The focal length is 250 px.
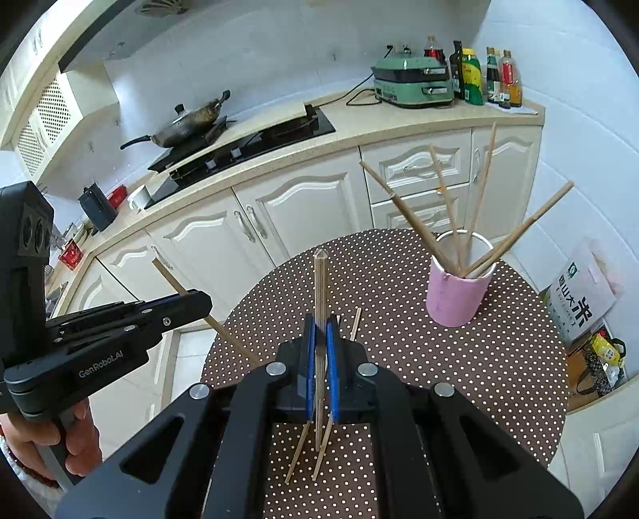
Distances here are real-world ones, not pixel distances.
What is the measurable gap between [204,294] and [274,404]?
110 mm

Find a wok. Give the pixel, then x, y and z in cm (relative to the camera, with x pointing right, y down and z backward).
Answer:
(188, 124), at (-46.5, -48.6, -69.1)

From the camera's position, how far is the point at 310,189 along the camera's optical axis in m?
0.730

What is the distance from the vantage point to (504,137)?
0.608 m

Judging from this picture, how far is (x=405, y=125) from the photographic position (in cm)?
59.8

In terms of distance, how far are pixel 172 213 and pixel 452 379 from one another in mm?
868

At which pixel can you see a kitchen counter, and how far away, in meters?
(360, 132), 0.620 meters

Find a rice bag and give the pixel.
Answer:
(575, 292)

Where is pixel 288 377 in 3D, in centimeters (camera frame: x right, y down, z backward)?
(-1.0, 4.0, -7.7)

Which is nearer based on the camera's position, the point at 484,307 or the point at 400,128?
the point at 484,307

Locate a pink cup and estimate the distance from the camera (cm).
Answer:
(459,294), 23.7 cm

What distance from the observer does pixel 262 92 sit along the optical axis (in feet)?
3.066

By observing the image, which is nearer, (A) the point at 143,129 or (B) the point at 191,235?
(B) the point at 191,235

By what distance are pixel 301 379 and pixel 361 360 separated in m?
0.025

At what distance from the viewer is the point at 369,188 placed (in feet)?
2.441

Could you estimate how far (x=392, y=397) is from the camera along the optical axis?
0.210ft

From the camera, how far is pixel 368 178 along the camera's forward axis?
2.362 ft

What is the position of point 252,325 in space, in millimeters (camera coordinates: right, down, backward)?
(-108, 107, -386)

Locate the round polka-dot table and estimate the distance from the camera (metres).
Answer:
(479, 359), 0.247 metres

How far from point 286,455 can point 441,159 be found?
2.779 feet

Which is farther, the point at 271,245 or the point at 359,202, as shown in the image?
the point at 271,245

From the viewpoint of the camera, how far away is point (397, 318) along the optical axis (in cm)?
32.6
